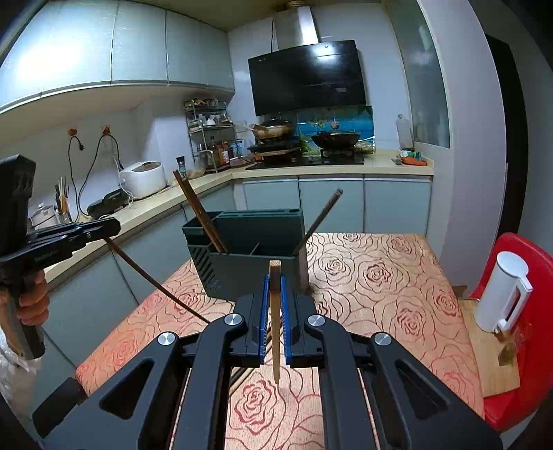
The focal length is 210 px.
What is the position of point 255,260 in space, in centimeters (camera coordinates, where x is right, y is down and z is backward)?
(-3.0, 5.3, -33.3)

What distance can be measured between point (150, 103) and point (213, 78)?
1.828ft

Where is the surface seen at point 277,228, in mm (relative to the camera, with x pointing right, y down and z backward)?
(4, 2, -347)

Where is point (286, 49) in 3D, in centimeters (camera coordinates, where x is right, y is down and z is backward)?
(8.6, -132.1, -117.2)

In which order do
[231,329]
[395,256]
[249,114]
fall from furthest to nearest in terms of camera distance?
[249,114]
[395,256]
[231,329]

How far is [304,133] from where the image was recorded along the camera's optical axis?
5.100 ft

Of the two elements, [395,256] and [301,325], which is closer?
[301,325]

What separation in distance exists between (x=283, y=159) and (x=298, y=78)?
25.26 inches

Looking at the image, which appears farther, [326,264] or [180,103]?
[180,103]

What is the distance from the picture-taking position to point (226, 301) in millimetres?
404

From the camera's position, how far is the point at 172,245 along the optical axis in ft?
3.01

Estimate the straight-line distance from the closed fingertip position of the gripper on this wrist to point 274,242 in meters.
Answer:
0.23

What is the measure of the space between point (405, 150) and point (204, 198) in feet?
4.42

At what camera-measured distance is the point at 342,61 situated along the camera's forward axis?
1088 millimetres

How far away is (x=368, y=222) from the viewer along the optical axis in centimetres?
110.4

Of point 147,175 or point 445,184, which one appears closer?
point 445,184

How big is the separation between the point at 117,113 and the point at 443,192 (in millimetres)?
2015

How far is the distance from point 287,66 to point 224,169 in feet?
3.05

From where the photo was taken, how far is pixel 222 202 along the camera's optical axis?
1.27 m

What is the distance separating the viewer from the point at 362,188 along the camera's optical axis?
3.422 feet

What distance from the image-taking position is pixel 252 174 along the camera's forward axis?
4.140 ft

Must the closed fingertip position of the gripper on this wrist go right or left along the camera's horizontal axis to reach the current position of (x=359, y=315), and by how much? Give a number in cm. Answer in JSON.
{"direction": "right", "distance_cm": 14.3}

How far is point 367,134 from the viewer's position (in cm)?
137.0

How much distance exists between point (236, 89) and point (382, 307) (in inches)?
75.48

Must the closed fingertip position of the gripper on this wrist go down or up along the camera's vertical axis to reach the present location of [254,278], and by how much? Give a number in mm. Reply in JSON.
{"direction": "down", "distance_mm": 49}

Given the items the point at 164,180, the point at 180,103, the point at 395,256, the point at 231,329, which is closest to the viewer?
the point at 231,329

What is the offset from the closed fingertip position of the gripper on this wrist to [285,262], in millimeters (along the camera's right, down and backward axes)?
(15, 17, -188)
